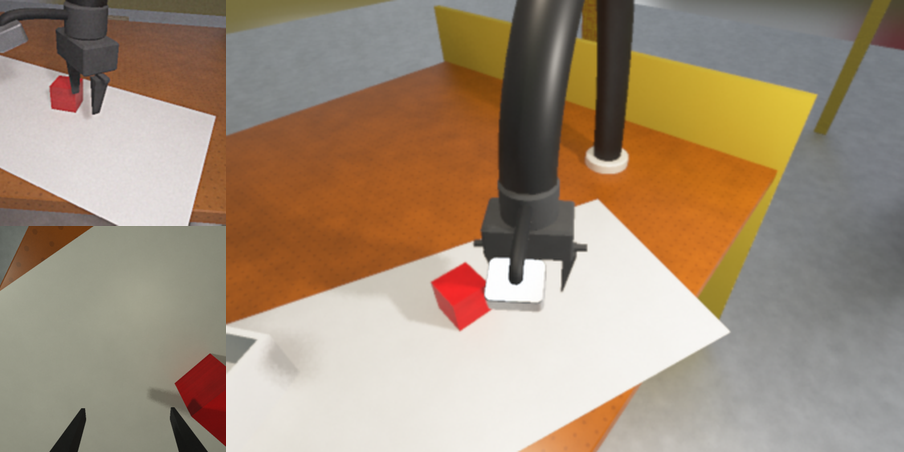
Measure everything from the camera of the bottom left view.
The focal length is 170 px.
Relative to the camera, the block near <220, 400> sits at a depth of 148 mm.
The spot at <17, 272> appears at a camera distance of 179 mm.
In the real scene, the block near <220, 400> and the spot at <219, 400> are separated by 1 mm, point to point.
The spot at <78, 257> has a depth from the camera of 170 mm.
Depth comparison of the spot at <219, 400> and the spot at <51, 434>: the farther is the spot at <51, 434>.
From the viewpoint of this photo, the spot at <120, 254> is 166 mm away.
